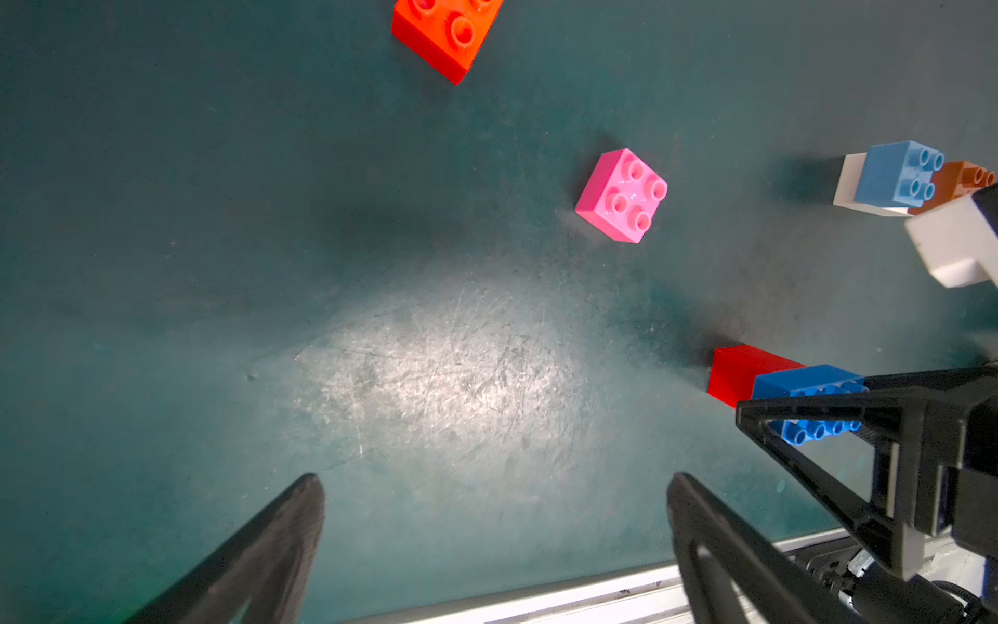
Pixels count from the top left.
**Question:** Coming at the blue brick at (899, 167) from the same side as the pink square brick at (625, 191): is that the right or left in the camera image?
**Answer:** left

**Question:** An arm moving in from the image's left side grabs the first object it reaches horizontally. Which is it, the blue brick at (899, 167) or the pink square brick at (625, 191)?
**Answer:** the pink square brick

